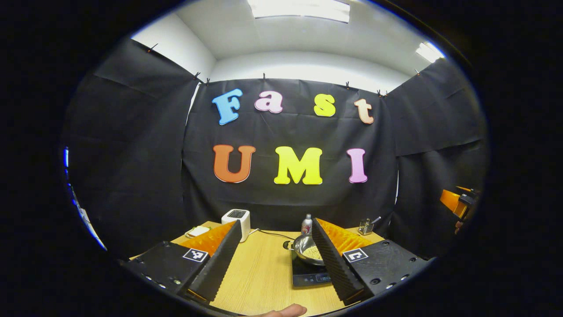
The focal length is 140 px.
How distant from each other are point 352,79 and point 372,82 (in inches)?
12.71

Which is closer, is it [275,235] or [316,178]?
[275,235]

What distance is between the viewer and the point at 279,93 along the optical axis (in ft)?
3.393

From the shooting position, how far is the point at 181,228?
73.5 centimetres

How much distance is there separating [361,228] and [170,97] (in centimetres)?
173.0

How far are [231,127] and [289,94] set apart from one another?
55.5cm

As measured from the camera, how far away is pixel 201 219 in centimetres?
85.1

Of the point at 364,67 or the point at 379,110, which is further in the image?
the point at 364,67

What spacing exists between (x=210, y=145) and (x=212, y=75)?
1137 millimetres

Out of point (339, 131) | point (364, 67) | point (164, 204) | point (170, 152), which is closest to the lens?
point (164, 204)

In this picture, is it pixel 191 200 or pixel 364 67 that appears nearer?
pixel 191 200

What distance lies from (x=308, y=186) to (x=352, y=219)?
0.484m

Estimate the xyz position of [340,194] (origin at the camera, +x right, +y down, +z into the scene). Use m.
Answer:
(0.430, 0.271, 0.935)

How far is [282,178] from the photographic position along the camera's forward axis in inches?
37.90

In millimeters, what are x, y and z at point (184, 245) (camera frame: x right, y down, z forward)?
(-72, 70, 67)

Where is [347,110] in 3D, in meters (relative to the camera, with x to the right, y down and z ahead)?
(0.555, -0.488, 1.018)

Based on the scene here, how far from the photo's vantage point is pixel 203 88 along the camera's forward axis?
1.017 m

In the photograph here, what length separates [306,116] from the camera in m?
1.012

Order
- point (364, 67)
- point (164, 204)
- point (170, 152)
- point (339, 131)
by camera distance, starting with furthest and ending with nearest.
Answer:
point (364, 67), point (339, 131), point (170, 152), point (164, 204)

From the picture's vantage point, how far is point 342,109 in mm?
1028

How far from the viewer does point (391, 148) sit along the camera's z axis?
3.155 feet

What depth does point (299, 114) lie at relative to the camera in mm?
1017

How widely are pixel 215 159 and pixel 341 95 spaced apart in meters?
1.206
